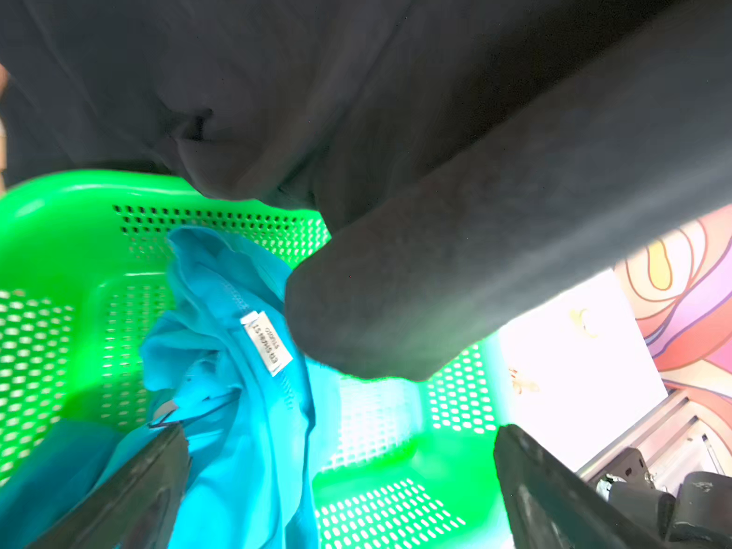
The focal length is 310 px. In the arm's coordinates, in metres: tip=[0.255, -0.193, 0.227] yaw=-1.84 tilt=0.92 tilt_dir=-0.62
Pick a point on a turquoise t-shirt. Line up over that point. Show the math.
Turquoise t-shirt: pixel (237, 376)
Where the gripper would land: (268, 421)
Offset right in the picture ≈ -0.018 m
Offset up in the picture ≈ 0.022 m
Picture right, in the arm's axes = (cos(yaw), sin(yaw)) = (cos(-1.84), sin(-1.84)) = (-0.266, -0.964)
Picture up, in the arm's axes = (-sin(yaw), cos(yaw)) = (0.964, -0.266)
Move = offset right · picture right + offset up · picture up = -0.018 · (-0.266, -0.964) + 0.022 · (0.964, -0.266) = (0.026, 0.011) m
Target = tip + move = (0.255, -0.193) + (0.026, 0.011) = (0.281, -0.182) m
Length of the move = √(0.026² + 0.011²) = 0.028 m
Lined up to begin with (within 0.02 m)? 0.028 ≥ 0.02, so no
